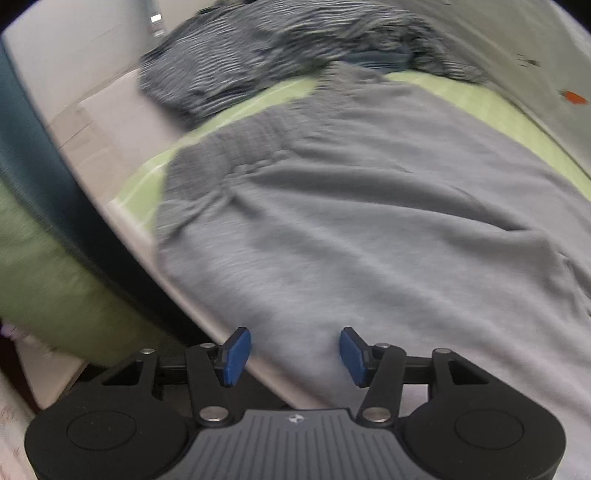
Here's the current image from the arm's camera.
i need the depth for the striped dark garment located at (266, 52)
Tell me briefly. Somewhere near 245 mm.
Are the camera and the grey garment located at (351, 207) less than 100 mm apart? No
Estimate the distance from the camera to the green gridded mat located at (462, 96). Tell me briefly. It's about 325 mm away.
